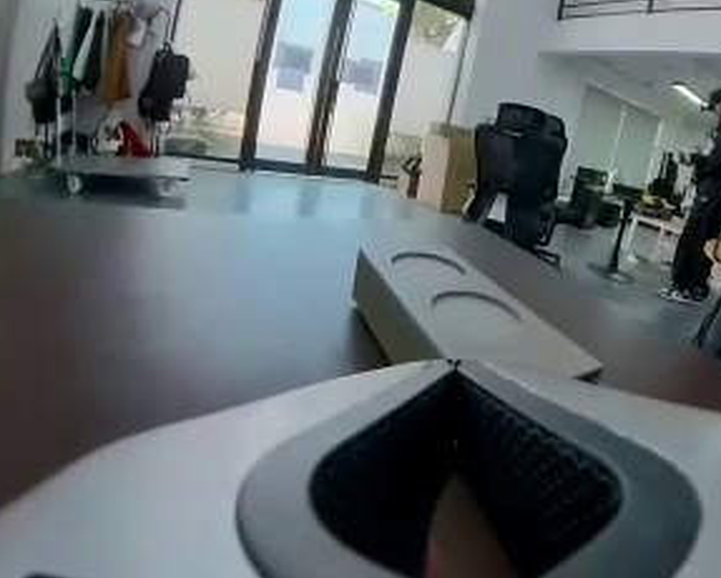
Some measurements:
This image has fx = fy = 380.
Where in the image do you see any box, and how far from the camera (in centimeters)?
(471, 302), 35 centimetres
How far from the camera would you say the point at (312, 74) is (centimeters)? Round it. Use a full sentence.
The point at (312, 74) appears at a camera distance of 410 centimetres.
Please report the distance between the lens and the point at (533, 154). (in centimeters) Round it. Use a full sentence.
The camera is separated from the point at (533, 154) by 190 centimetres.
